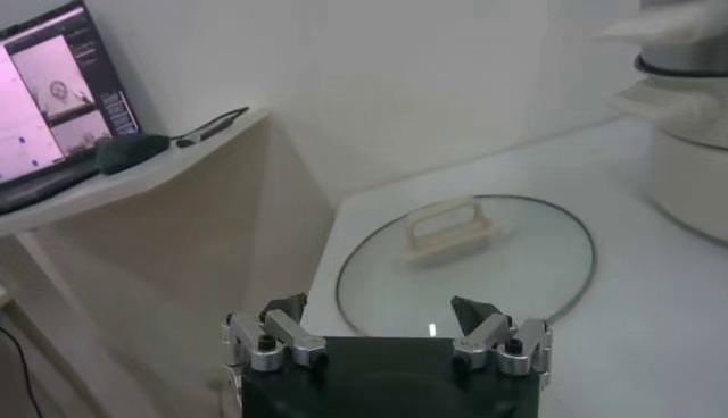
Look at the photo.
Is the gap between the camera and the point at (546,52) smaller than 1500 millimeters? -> yes
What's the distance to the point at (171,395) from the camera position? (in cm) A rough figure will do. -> 104 centimeters
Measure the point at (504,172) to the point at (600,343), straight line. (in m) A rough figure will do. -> 0.35 meters
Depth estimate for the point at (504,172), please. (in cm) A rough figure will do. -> 58 centimeters
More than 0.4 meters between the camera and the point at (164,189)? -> yes
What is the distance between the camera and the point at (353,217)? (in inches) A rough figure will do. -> 24 inches
